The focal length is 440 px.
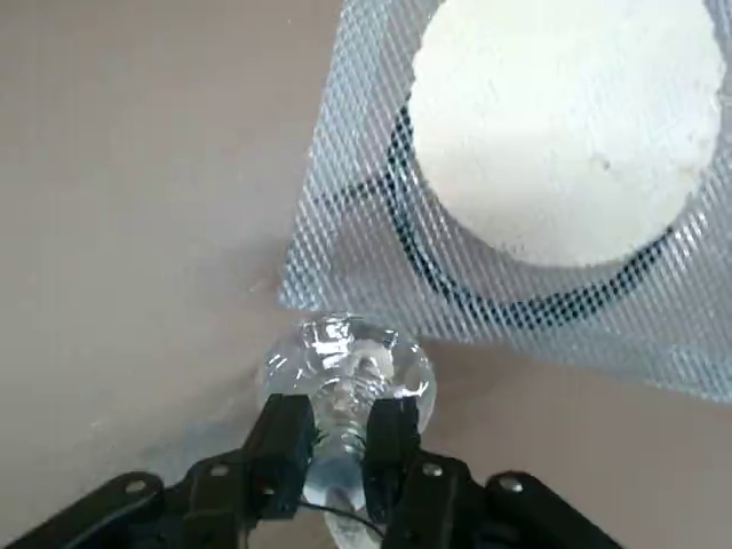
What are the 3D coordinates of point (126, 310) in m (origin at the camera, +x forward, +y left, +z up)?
(0.240, 0.133, -0.017)

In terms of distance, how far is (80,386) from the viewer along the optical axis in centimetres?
24.2

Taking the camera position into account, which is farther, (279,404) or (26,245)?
(26,245)

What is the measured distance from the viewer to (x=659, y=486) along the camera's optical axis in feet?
0.869

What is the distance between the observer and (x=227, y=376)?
24.5cm

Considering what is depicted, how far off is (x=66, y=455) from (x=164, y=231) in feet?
0.450

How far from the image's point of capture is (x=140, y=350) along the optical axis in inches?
9.53

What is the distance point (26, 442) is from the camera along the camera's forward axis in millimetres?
243

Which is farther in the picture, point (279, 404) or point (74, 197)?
point (74, 197)

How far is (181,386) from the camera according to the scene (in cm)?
24.4

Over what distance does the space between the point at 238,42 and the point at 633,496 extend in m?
0.345

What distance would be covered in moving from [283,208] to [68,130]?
120mm

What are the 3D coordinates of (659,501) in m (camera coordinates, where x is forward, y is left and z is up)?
(0.265, -0.175, -0.135)

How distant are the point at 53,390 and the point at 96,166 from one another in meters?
0.125

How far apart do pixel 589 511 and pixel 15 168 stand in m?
0.377

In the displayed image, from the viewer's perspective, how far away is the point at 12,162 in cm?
23.2

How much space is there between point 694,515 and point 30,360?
0.397m

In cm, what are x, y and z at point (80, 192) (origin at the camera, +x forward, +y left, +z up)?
(23.5, 15.5, 4.6)

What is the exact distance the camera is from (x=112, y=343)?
0.791 feet

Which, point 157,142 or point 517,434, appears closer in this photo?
point 157,142

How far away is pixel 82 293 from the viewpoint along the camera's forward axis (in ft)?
0.782
